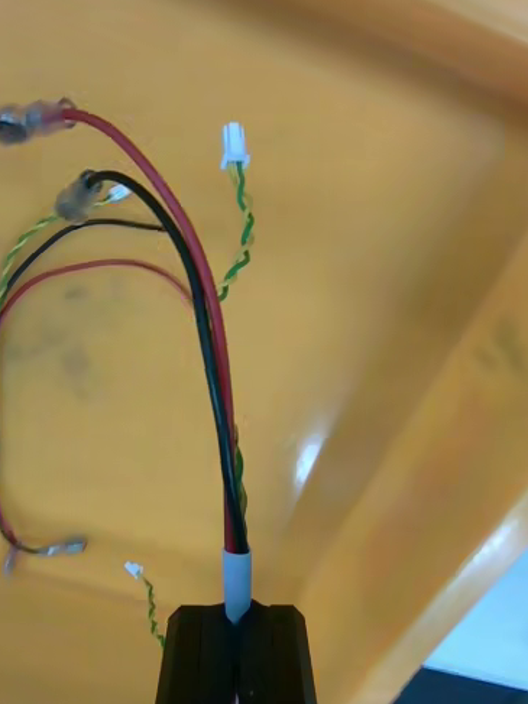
1. At what distance from the camera does the surface at (397, 201) appear in inches?
7
2. How far into the scene is the surface at (142, 518), counting from the camera in inches?
10
3. Give me the depth of the surface at (3, 671). Measure in inches.
9
4. Need depth of the surface at (359, 651) from the camera. Measure in inches.
9
5. Estimate the distance that separates the surface at (142, 518) and the surface at (3, 671). Measure in inches.
3
6. Depth of the surface at (350, 380) from the viewer in inches?
9
7. Measure the straight-line distance from the surface at (359, 651) to the surface at (397, 201). Measure in inches.
7
8. Need depth of the surface at (165, 454) from the camera. Measure in inches.
9
